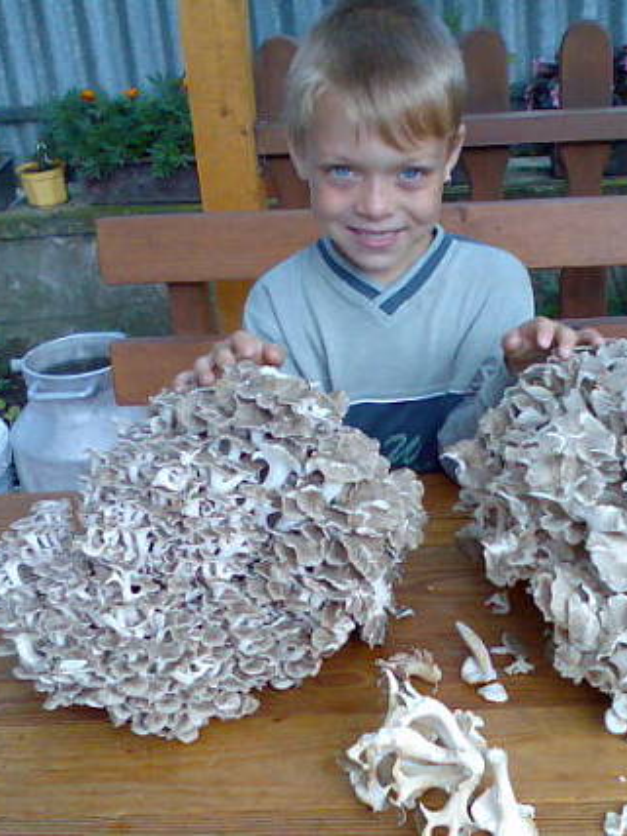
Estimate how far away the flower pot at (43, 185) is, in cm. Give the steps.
Edges: (19, 185), (67, 185)
Real span ≈ 22.9 cm
Span in the image = 67 − 19 = 48 px
Focal length ≈ 880 px
Distance from the camera = focal length × real span ÷ span in the image = 880 × 22.9 ÷ 48 = 419.8 cm
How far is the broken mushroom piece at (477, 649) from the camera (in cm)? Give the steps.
Edges: (463, 622), (470, 684)
Real span ≈ 8.1 cm
Span in the image = √((470 − 463)² + (684 − 622)²) = 62 px
Distance from the camera = focal length × real span ÷ span in the image = 880 × 8.1 ÷ 62 = 115.0 cm
